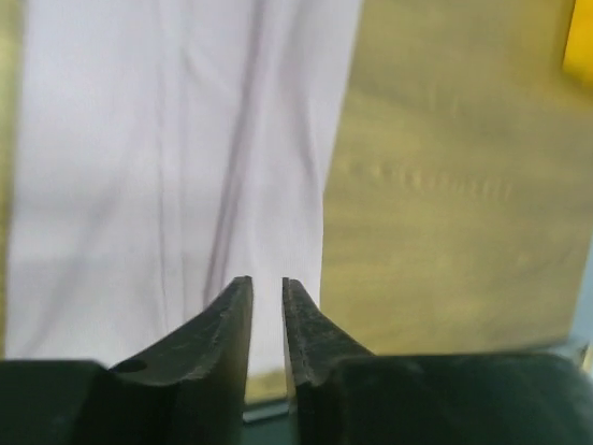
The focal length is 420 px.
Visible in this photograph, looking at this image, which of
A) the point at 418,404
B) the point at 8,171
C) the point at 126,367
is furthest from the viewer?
the point at 8,171

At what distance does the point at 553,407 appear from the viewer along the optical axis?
3.2cm

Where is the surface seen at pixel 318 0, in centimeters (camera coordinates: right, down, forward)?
(1.5, -15.0, 29.1)

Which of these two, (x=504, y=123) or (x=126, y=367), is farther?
(x=504, y=123)

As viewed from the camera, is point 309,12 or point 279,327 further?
point 279,327

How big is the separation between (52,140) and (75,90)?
0.028 meters

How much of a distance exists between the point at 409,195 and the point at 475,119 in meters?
0.110

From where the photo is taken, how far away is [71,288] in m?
0.229

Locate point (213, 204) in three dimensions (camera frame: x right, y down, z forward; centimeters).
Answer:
(-5.4, -1.1, 27.0)

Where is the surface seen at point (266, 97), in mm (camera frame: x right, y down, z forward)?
(-20, -82, 280)

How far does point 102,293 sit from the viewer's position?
0.239 meters

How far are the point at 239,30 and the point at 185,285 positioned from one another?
163mm

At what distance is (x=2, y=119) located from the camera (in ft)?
0.656

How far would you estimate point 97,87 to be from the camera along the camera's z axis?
0.221 meters

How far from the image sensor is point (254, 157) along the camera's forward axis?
282 mm

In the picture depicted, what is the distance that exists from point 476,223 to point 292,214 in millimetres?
235

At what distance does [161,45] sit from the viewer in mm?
237

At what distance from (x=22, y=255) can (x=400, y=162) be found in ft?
0.933

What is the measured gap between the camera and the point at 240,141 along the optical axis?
0.274 m

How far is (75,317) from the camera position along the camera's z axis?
0.232m

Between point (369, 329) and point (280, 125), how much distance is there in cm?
19.8

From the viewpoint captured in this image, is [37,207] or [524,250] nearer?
[37,207]

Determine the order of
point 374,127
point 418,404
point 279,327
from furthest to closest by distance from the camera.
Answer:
point 374,127 > point 279,327 > point 418,404
